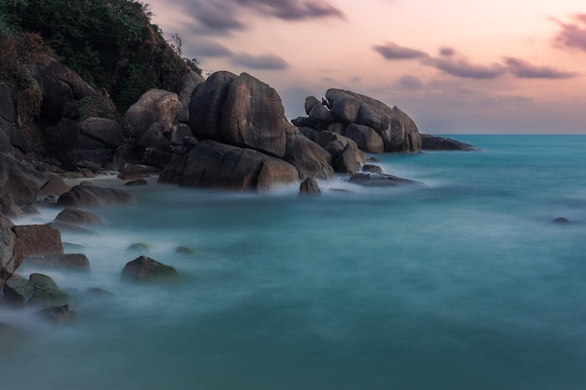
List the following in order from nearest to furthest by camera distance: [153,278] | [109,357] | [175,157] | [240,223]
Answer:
[109,357]
[153,278]
[240,223]
[175,157]

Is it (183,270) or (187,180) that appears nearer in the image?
(183,270)

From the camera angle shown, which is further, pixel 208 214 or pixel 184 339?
pixel 208 214

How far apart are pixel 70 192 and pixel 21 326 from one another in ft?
28.6

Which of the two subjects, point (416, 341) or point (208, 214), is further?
point (208, 214)

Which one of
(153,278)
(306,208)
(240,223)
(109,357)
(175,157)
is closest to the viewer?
(109,357)

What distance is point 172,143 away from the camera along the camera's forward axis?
24.8m

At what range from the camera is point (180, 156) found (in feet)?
66.8

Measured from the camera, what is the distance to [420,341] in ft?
20.5

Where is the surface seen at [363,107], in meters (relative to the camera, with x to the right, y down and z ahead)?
(5.88, -7.32, 45.09)

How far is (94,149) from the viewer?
22672mm

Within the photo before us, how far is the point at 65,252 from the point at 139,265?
213 centimetres

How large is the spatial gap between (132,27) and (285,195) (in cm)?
1637

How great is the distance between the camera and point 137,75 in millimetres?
29266

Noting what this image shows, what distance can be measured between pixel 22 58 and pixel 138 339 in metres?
19.9

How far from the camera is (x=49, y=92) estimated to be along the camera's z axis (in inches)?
920

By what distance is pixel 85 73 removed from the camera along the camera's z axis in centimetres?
2741

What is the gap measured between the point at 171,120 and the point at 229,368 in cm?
2168

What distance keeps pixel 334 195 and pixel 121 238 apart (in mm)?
8894

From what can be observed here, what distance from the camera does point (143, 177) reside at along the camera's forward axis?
21141 mm

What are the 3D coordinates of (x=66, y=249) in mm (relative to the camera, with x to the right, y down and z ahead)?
(-4052, 973, 9711)

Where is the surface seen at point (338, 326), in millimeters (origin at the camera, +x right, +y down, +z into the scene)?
(562, 1635, 6711)

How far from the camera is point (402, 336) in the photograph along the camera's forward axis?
6434mm
